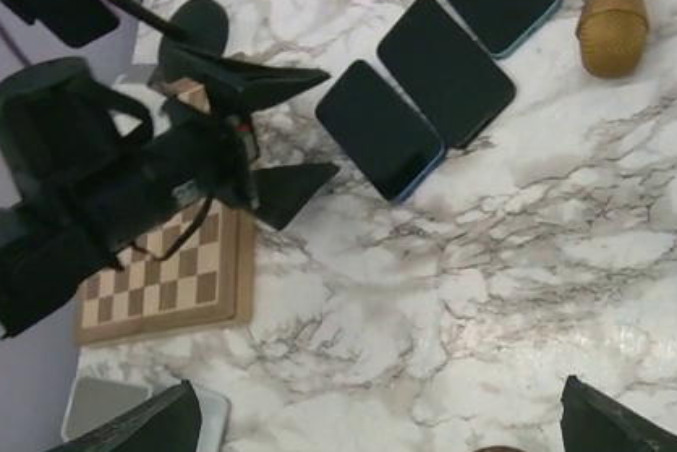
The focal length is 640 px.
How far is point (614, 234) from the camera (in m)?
0.45
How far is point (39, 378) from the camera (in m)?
0.79
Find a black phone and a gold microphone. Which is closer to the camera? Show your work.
Black phone: at (455, 85), depth ≈ 53.3 cm
Gold microphone: at (614, 20), depth ≈ 42.5 cm
Compare the depths: 42.5 < 53.3
Closer to the camera: gold microphone
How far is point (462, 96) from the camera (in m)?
0.53
